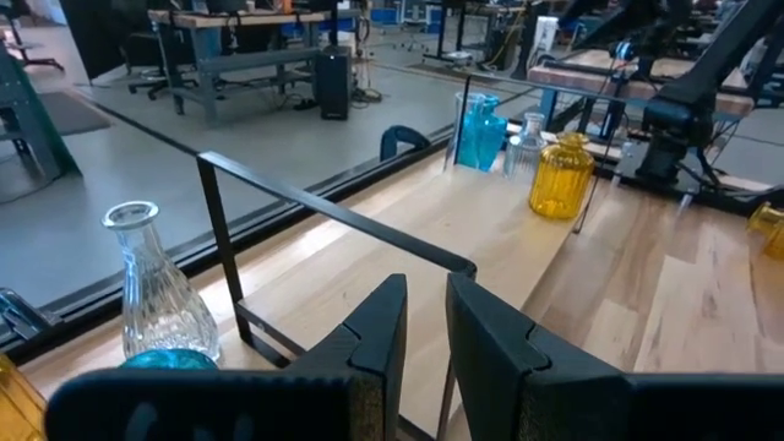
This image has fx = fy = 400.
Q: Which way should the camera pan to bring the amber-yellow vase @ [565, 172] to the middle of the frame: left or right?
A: right
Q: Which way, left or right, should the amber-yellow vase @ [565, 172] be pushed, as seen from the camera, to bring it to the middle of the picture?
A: left
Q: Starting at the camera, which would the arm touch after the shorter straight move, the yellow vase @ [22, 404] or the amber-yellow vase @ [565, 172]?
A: the yellow vase
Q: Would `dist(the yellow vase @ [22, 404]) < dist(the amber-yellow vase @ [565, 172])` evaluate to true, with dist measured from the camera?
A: yes
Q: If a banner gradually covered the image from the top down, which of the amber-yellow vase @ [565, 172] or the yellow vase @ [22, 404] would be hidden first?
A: the amber-yellow vase
